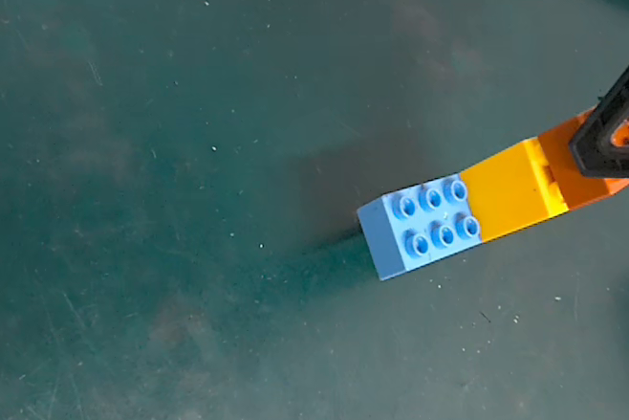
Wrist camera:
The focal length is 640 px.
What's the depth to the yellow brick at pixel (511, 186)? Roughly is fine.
I'd say 11 inches.

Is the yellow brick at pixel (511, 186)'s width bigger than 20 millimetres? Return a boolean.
True

